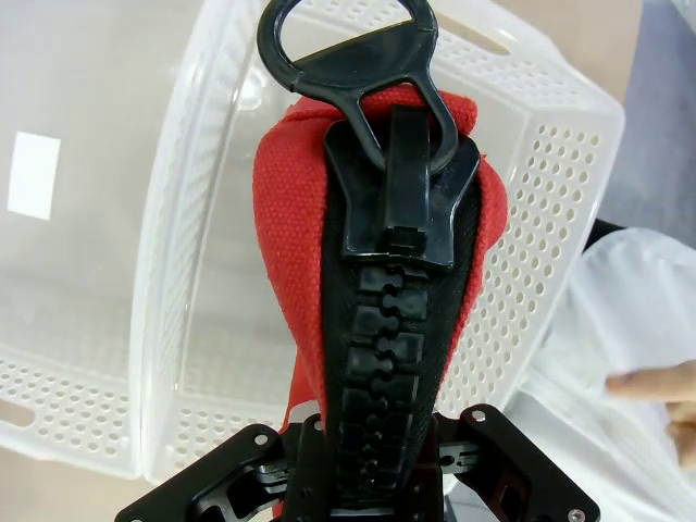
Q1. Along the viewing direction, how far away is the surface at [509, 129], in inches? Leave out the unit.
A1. 9.5

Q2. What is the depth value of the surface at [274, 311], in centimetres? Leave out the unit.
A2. 25.0

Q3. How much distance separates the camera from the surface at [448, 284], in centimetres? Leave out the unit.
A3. 7.1

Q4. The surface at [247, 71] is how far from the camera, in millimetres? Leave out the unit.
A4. 195

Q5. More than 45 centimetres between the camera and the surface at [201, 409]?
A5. no

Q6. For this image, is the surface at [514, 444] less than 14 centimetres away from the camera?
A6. yes

